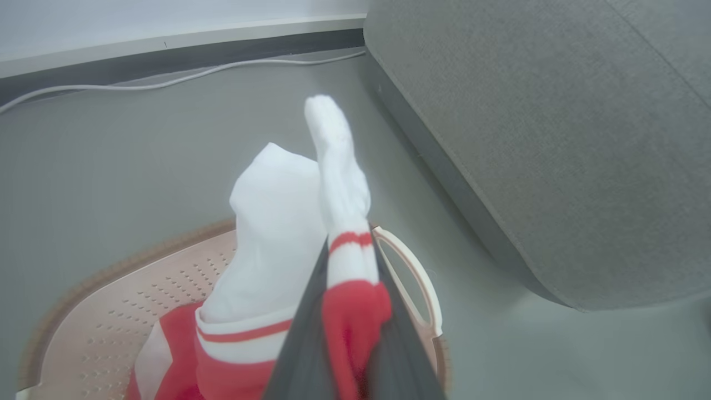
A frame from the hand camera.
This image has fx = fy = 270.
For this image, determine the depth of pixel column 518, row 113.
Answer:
287mm
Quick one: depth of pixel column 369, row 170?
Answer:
490mm
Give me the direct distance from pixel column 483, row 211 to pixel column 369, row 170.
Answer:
208mm
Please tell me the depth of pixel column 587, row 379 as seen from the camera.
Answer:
452mm
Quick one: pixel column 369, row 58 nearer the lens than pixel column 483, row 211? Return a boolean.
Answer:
false
